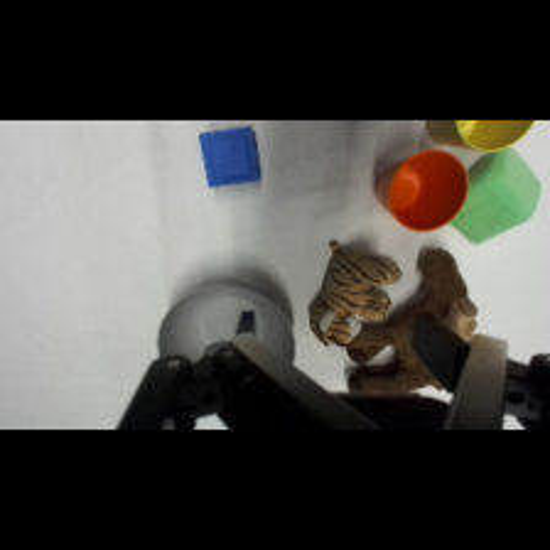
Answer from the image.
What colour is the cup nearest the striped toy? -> Orange-red
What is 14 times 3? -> 42
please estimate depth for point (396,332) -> 15.9 inches
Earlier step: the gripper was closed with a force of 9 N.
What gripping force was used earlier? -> The gripper was closed with a force of 9 N.
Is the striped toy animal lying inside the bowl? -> No, the striped toy animal is lying outside the bowl, next to a brown toy.
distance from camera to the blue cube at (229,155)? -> 12.5 inches
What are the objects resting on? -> A plain white surface
